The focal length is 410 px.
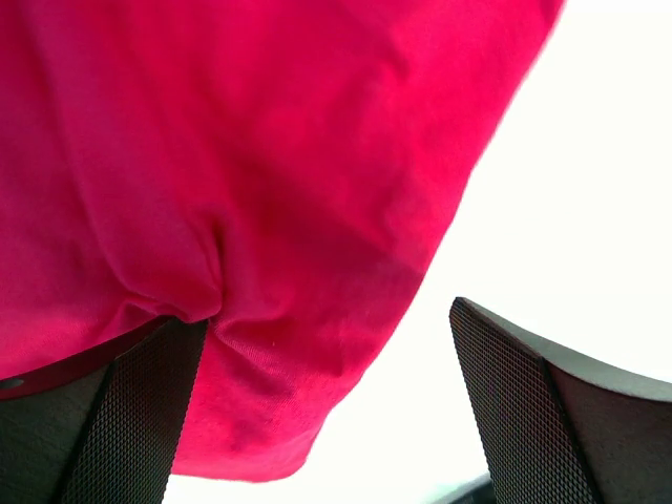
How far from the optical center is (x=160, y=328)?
10.8 cm

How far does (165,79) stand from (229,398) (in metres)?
0.118

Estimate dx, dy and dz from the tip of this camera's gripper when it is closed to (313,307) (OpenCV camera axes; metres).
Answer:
(-0.005, 0.001, 0.002)

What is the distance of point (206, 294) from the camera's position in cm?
13.3

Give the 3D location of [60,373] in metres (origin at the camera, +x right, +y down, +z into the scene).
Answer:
(-0.054, 0.023, 0.079)

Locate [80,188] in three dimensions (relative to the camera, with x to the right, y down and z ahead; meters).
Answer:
(-0.071, -0.018, 0.114)

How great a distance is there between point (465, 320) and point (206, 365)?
0.096m

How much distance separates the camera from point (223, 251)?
0.131 metres

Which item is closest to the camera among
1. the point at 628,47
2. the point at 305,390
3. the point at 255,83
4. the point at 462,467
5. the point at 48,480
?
the point at 48,480

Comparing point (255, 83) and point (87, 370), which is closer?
point (87, 370)

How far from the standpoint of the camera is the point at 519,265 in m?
0.190

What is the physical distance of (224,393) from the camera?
162 millimetres

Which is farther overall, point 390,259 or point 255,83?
point 390,259

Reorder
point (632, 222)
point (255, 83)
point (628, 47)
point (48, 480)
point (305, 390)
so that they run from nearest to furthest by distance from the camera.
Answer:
1. point (48, 480)
2. point (255, 83)
3. point (628, 47)
4. point (305, 390)
5. point (632, 222)

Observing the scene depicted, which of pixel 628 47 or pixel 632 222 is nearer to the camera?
pixel 628 47

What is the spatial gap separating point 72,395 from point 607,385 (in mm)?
92

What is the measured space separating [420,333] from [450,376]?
2.17 inches

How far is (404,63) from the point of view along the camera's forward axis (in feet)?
0.392

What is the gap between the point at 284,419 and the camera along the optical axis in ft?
0.575

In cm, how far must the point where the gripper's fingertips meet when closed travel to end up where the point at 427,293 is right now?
5.7

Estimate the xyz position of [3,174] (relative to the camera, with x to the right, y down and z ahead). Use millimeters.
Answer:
(-90, -21, 110)

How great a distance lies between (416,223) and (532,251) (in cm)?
7.3

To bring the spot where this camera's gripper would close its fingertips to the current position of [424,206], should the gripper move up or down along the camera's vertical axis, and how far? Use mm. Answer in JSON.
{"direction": "up", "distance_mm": 35}

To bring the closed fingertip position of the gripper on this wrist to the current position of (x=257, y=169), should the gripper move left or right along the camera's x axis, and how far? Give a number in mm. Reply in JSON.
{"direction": "left", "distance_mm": 20}

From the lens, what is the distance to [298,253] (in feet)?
0.461

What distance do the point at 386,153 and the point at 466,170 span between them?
3.3cm

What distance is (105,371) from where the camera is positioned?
0.268 feet
